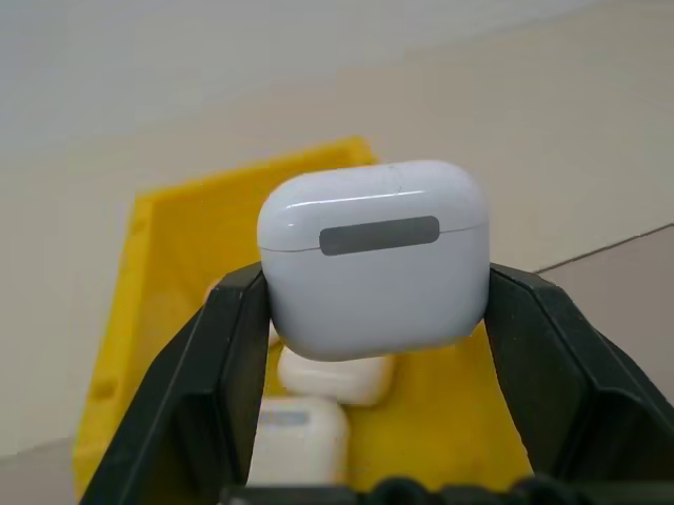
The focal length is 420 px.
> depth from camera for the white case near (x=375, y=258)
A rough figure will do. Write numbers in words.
nine centimetres
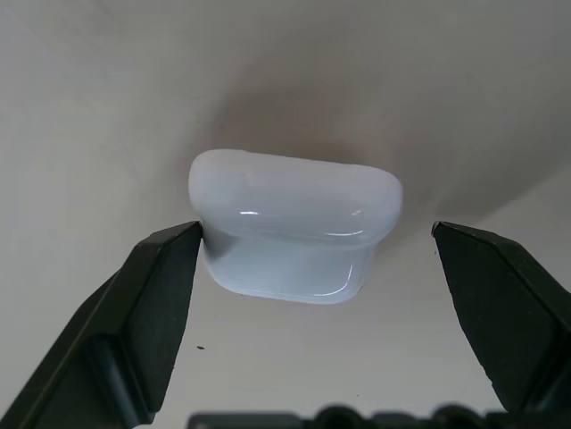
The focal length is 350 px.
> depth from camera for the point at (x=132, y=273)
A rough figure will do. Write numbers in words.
seven centimetres
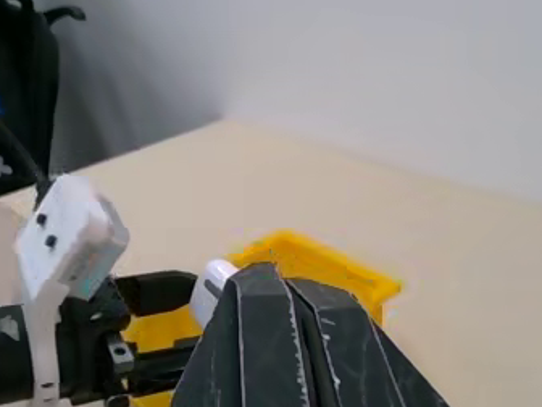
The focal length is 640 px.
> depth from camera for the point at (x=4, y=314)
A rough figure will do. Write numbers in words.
twenty-nine centimetres
